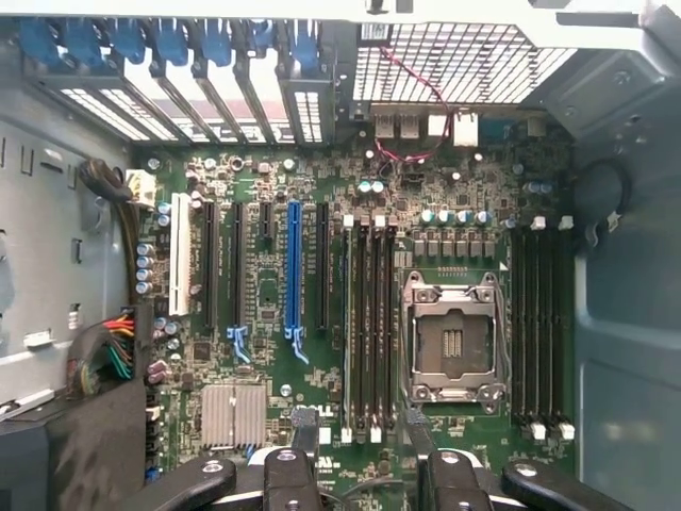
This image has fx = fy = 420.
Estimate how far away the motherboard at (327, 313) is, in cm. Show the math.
Physical size ≈ 30.5 cm
Edges: (156, 325), (571, 296)
Size in pixels = √((571 − 156)² + (325 − 296)²) = 416 px
Depth = focal length × physical size / size in pixels = 420 × 30.5 / 416 = 30.8 cm
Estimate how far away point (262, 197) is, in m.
0.311
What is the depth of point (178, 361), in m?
0.305
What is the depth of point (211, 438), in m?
0.295
